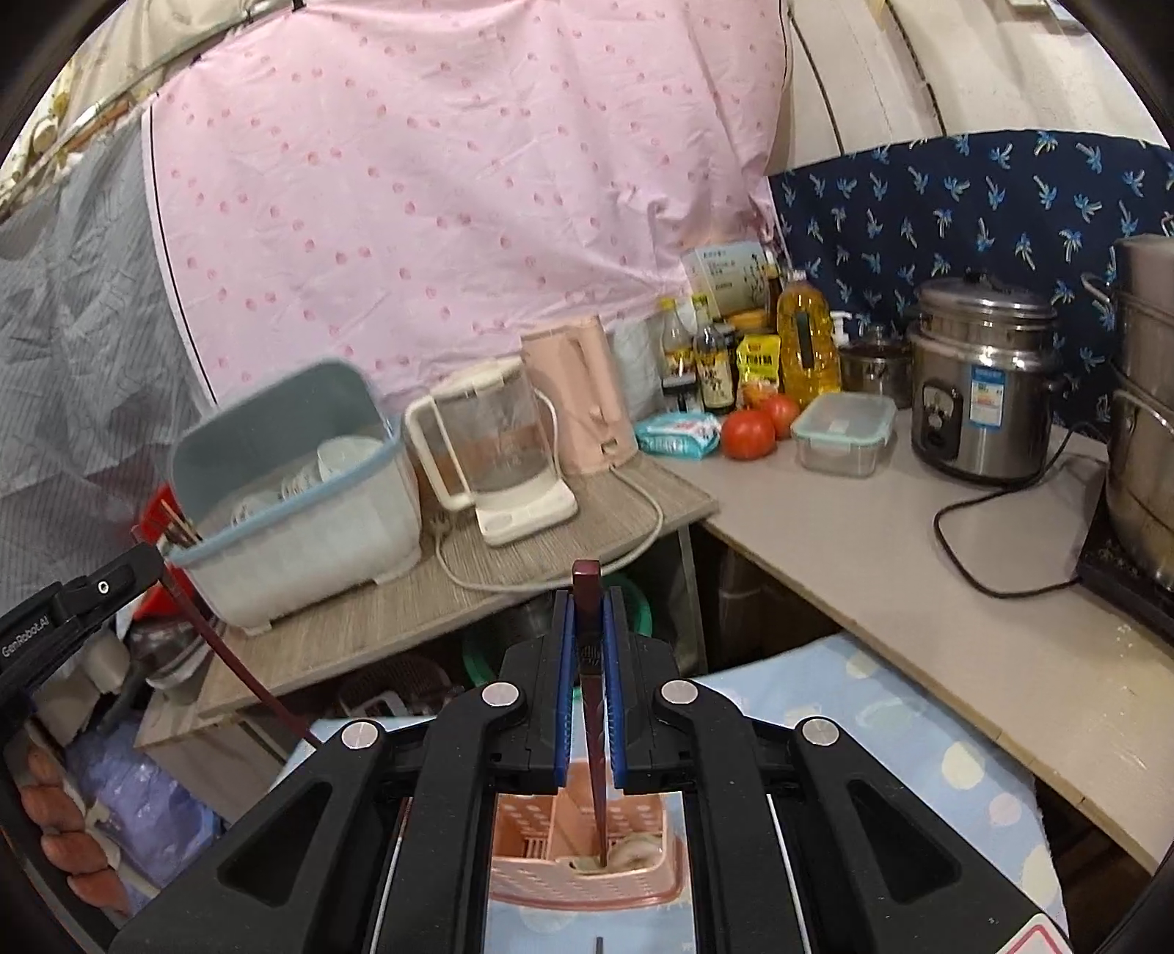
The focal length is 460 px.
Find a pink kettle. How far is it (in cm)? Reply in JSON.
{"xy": [580, 397], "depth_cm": 67.2}
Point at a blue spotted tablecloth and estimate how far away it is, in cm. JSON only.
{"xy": [881, 705], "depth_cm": 31.1}
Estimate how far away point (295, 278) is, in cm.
58.8
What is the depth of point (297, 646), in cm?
49.8
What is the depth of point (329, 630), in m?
0.519
